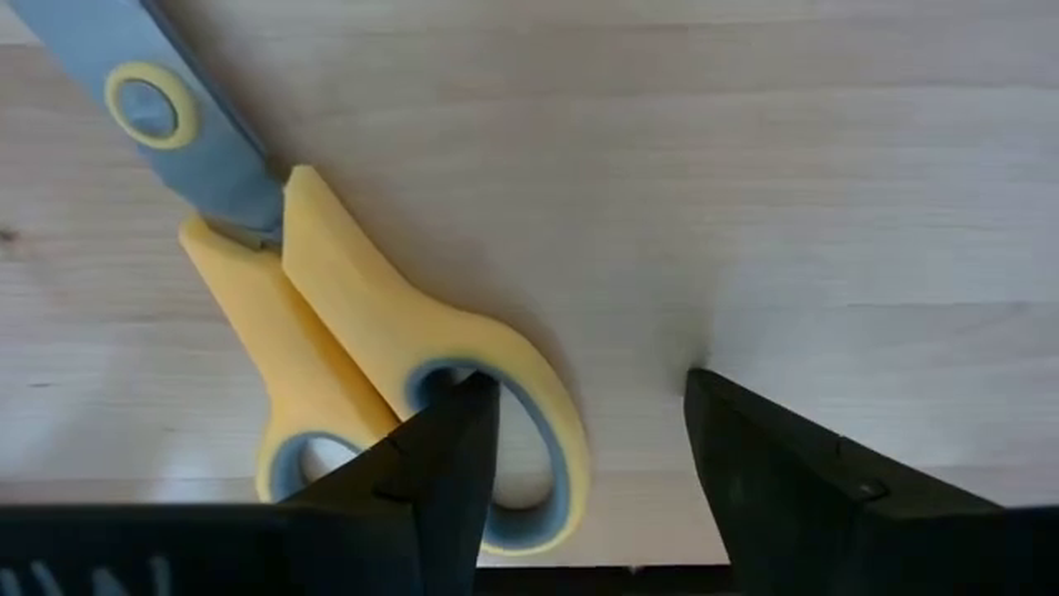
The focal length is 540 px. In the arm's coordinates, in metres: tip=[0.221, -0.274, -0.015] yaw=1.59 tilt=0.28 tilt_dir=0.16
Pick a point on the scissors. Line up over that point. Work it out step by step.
Scissors: at (348, 336)
Spot straight below the gripper: (583, 397)
Gap right in the image ≈ -0.041 m
Gap up in the image ≈ 0.024 m
Image right, in the arm's axes = (cos(yaw), sin(yaw)) = (cos(1.59), sin(1.59)) = (-0.019, 1.000)
Image up, in the arm's axes = (-sin(yaw), cos(yaw)) = (-1.000, -0.019)
Move = gap right × image right + gap up × image up = -0.041 × (-0.019, 1.000) + 0.024 × (-1.000, -0.019) = (-0.023, -0.041) m
Target = tip + move = (0.221, -0.274) + (-0.023, -0.041) = (0.198, -0.315) m
Length of the move = √((-0.023)² + (-0.041)²) = 0.047 m
Lined up to begin with (within 0.02 m)? 0.047 ≥ 0.02, so no
